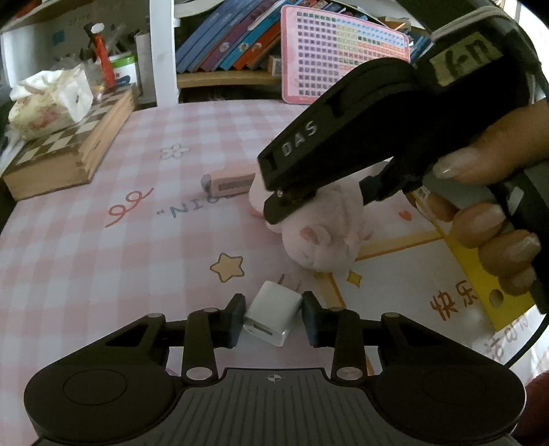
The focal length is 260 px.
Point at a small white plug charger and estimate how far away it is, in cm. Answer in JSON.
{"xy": [272, 317], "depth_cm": 13.5}
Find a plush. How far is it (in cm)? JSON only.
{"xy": [326, 236], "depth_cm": 15.0}
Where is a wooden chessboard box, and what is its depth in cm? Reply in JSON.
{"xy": [69, 151], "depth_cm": 20.7}
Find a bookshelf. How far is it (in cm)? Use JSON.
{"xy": [226, 41], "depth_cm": 40.3}
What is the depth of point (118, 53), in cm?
37.4
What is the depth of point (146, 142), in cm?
30.6
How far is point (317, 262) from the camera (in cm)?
16.1
